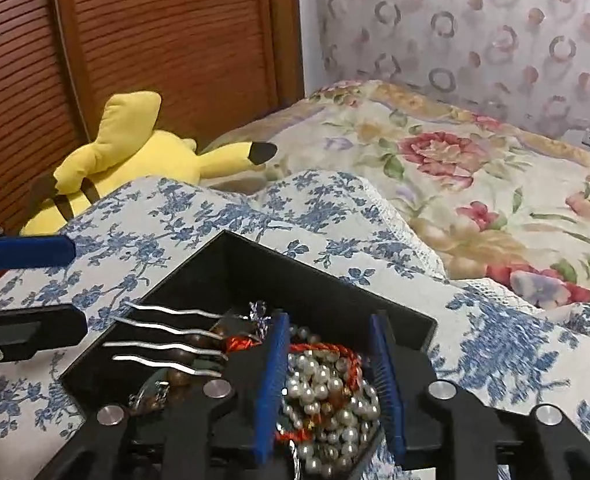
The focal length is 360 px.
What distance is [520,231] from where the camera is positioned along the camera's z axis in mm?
657

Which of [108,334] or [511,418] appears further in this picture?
[108,334]

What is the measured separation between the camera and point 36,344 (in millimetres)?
105

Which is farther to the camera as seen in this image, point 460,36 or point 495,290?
point 460,36

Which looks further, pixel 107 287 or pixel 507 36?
pixel 507 36

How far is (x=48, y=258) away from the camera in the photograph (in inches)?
6.24

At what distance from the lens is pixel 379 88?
1233mm

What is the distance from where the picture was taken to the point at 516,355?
0.569 feet

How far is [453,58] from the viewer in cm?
160.3

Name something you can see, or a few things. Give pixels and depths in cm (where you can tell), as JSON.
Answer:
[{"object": "pearl string", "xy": [331, 399]}, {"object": "red cord", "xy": [354, 370]}, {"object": "yellow plush toy", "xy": [123, 156], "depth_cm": 58.8}, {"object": "black open box", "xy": [273, 266], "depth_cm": 18.9}, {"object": "silver hair comb", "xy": [163, 328], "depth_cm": 18.4}]

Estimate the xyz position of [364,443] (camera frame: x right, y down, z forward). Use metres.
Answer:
(0.030, 0.095, 0.145)

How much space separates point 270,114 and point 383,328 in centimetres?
115.2

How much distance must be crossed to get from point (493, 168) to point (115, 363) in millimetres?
983

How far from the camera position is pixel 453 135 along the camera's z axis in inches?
40.15

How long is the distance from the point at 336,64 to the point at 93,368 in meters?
2.250

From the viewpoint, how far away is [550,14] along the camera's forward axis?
113.4 centimetres

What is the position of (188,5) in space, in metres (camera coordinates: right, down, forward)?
(-0.321, -0.661, 0.828)

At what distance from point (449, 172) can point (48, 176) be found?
0.897 m
